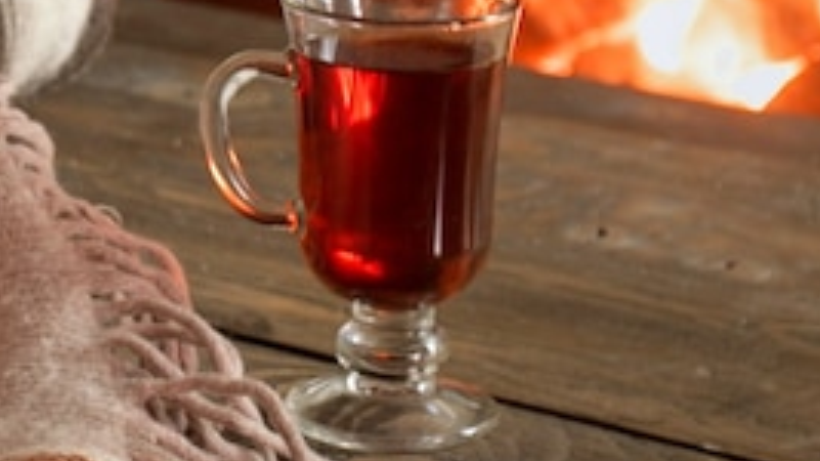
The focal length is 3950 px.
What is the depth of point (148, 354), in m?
1.190
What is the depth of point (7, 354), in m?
1.196
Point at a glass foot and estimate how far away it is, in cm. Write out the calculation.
Pixel: (388, 416)
Edge pixels: (287, 407), (495, 419)
Span in the image = √((495 - 287)² + (419 - 407)²) = 208 px
Actual span ≈ 6.4 cm
Distance = focal length · actual span / span in the image = 3950 · 6.4 / 208 = 121.5 cm
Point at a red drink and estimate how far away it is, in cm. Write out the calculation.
Pixel: (397, 167)
Edge pixels: (394, 305), (400, 38)
Span in the image = √((400 - 394)² + (305 - 38)²) = 267 px
Actual span ≈ 8.0 cm
Distance = focal length · actual span / span in the image = 3950 · 8.0 / 267 = 118.4 cm
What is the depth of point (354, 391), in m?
1.214
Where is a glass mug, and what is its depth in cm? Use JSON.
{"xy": [385, 185], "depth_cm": 119.0}
